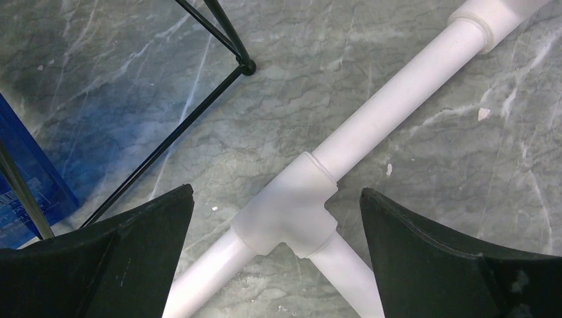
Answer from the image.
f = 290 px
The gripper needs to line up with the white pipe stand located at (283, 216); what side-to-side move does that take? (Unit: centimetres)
right 0.4cm

